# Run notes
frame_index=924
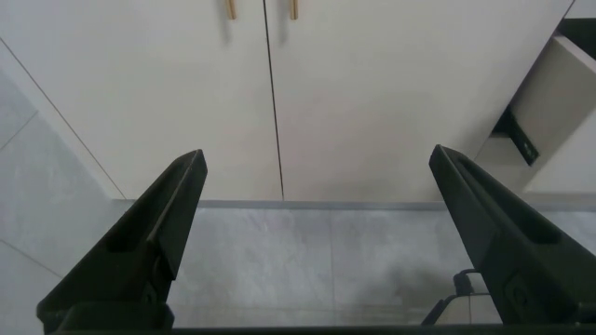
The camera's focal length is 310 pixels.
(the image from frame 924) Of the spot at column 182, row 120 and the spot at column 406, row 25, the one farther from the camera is the spot at column 182, row 120.
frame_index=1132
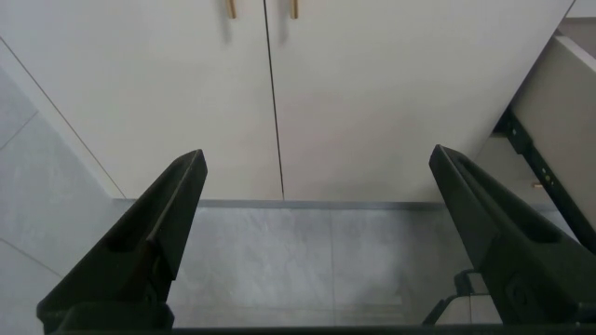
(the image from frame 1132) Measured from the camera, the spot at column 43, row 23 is 419mm away.
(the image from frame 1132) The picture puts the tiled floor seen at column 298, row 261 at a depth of 731mm.
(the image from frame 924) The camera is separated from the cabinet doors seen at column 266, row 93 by 500mm.
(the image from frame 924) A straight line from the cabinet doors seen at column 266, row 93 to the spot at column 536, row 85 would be 431mm long.
